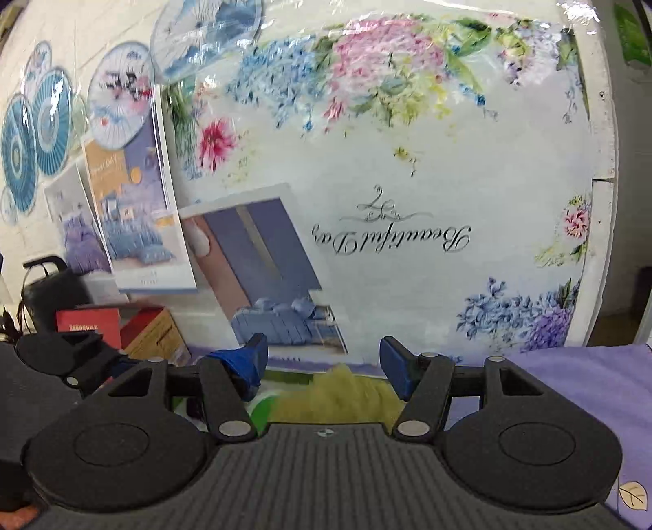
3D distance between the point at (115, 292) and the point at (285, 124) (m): 0.438
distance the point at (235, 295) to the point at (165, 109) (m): 0.258
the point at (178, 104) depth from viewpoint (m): 0.292
